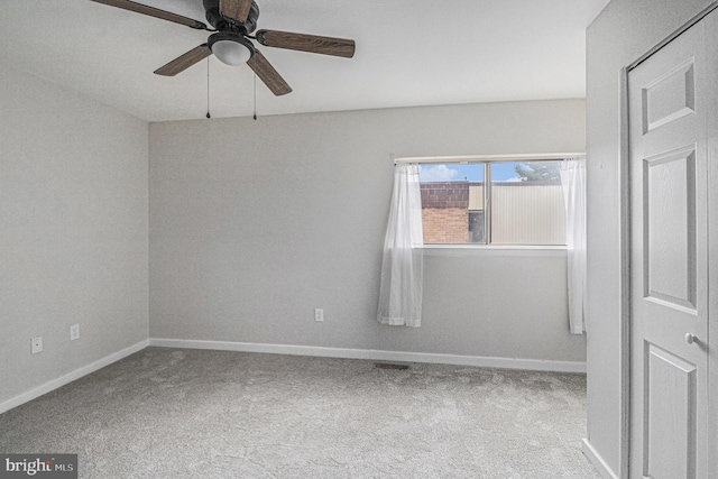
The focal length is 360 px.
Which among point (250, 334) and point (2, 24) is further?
point (250, 334)

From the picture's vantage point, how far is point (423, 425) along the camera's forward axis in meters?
2.29

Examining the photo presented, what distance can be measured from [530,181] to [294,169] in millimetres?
2215

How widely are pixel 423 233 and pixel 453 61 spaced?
153 centimetres

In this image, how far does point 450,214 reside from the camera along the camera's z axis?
342 centimetres

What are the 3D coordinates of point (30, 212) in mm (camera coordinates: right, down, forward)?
(-2397, -197, 2652)

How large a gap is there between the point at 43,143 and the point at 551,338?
4.41 meters

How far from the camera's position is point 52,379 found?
2.81 metres

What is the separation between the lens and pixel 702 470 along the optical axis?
1.24 metres

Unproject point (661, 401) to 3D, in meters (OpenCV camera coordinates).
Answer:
(1.21, 0.64, 1.45)

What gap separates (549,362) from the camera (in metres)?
3.22

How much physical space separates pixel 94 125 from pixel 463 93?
319 centimetres

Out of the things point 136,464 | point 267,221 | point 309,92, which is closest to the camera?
point 136,464

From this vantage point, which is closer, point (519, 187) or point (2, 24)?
point (2, 24)

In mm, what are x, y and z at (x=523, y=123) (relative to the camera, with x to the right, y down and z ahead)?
(1461, -1027, 3227)

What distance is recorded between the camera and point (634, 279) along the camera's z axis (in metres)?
1.63

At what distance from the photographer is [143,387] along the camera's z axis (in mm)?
2820

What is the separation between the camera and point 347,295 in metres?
3.53

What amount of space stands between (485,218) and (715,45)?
2231 mm

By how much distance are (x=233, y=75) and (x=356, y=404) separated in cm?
256

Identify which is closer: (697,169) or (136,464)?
(697,169)

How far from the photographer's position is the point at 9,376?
2.51 metres

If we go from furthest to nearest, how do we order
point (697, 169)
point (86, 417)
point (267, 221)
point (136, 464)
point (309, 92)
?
1. point (267, 221)
2. point (309, 92)
3. point (86, 417)
4. point (136, 464)
5. point (697, 169)
